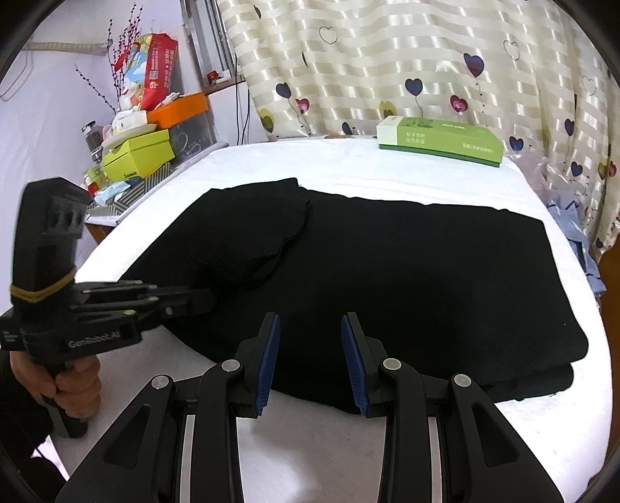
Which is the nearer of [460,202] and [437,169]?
[460,202]

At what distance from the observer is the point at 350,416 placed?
11.3cm

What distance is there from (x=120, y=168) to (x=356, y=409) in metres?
0.813

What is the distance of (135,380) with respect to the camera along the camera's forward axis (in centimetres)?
14.1

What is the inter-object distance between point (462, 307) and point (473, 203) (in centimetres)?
17.7

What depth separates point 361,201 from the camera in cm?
23.8

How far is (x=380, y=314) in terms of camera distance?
0.470 ft

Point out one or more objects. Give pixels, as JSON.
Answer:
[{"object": "white-covered table", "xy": [553, 432]}]

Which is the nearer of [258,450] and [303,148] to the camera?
[258,450]

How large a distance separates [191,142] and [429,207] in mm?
767

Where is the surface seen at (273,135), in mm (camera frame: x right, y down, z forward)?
(-94, -335, 578)

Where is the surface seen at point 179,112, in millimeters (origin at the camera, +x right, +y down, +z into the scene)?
(-400, -462, 561)

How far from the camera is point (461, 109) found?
0.397m

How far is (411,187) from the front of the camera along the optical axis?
10.88 inches

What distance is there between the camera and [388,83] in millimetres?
433

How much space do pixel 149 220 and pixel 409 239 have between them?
407 millimetres

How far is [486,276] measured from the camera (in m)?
0.141

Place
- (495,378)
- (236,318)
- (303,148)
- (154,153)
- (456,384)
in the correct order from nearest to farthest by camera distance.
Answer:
(456,384) → (495,378) → (236,318) → (303,148) → (154,153)
